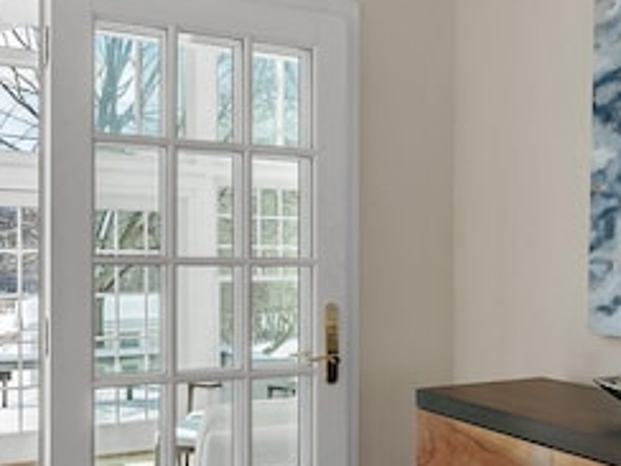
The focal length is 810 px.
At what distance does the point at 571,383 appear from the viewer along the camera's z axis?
2.30 m

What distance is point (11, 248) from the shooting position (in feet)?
18.0

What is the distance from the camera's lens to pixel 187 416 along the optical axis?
250 cm

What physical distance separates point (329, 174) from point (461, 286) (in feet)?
2.17

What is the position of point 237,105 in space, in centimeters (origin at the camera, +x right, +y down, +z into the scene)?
(-22, -40, 257)

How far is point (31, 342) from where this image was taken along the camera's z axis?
555cm

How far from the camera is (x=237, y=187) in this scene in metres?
2.57

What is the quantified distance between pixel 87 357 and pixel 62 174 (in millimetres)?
529

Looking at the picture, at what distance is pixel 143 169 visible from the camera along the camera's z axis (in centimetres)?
247

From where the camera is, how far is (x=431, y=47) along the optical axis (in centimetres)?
295

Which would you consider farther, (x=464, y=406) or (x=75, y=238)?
(x=75, y=238)

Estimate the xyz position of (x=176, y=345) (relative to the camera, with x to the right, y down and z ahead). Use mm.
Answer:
(-399, 343, 2487)

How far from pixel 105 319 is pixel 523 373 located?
131 cm

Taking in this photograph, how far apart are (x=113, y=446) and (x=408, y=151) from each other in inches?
54.8

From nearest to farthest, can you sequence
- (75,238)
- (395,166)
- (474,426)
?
(474,426), (75,238), (395,166)

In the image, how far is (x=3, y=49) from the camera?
548cm

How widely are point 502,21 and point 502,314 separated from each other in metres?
1.00

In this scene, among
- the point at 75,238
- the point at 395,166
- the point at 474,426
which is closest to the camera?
the point at 474,426

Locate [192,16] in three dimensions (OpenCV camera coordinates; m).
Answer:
(-0.35, -0.65, 2.51)

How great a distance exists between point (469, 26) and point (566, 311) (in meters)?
1.13

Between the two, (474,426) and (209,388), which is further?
(209,388)

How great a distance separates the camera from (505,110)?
2.71 meters

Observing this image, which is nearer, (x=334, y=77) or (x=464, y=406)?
(x=464, y=406)
